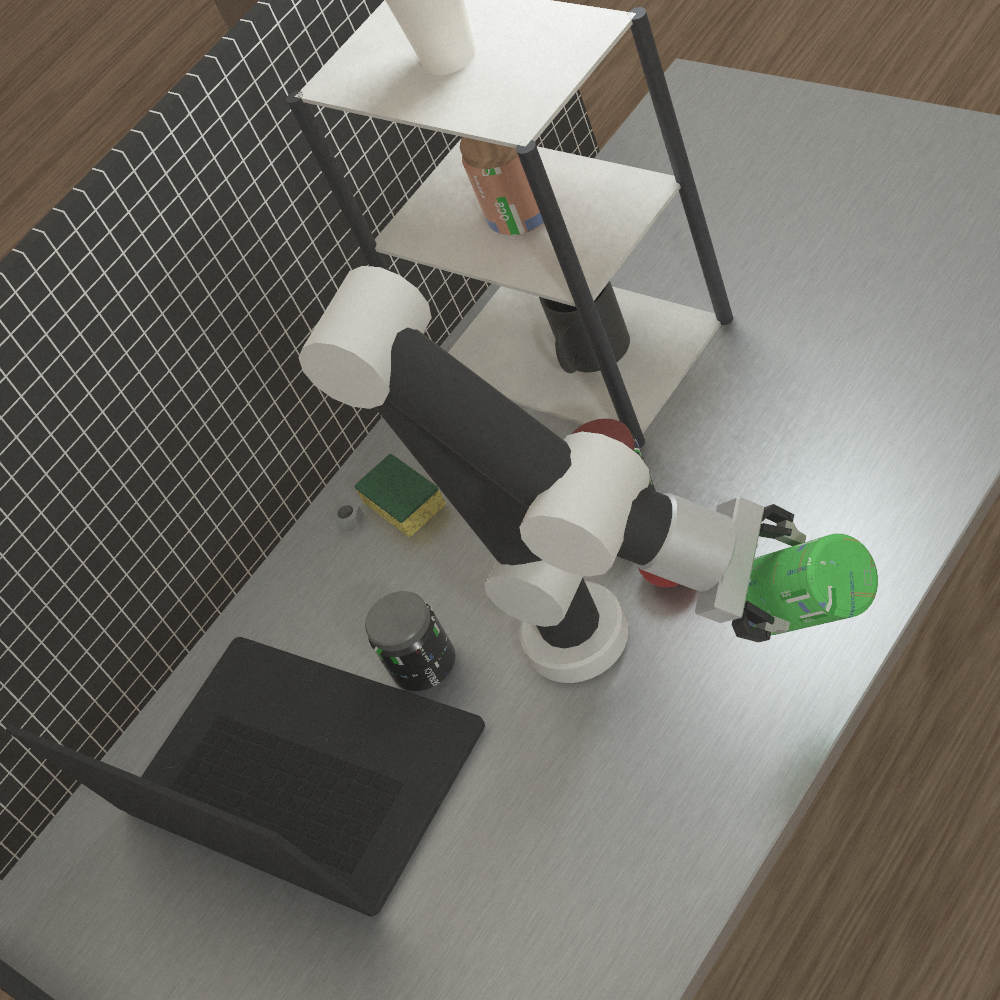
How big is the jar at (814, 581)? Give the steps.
Actual size ≈ 12.8 cm
Opposite edges: (746, 599), (875, 567)
Size in pixels = sqrt((875 - 746)^2 + (599 - 567)^2) = 133 px
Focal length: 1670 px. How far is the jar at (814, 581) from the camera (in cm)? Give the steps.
Distance from the camera = focal length * actual size / size in pixels = 1670 * 12.8 / 133 = 160.7 cm
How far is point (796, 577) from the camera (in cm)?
150.4
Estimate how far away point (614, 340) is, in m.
2.05
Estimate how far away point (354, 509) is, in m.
2.04
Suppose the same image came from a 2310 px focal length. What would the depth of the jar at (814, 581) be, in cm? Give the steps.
Distance from the camera = focal length * actual size / size in pixels = 2310 * 12.8 / 133 = 222.3 cm
